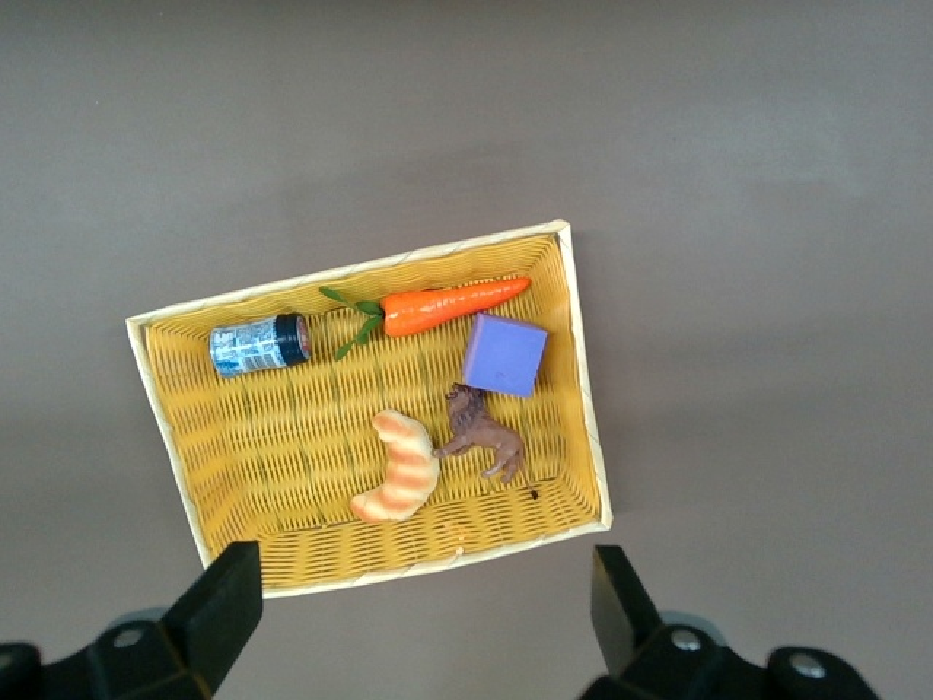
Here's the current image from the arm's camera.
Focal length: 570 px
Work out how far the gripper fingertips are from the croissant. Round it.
15 inches

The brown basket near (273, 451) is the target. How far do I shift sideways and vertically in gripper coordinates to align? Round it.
left: 7 inches; down: 3 inches

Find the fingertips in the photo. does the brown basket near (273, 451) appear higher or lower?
higher

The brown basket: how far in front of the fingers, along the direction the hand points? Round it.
16 inches

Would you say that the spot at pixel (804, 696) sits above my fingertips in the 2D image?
no

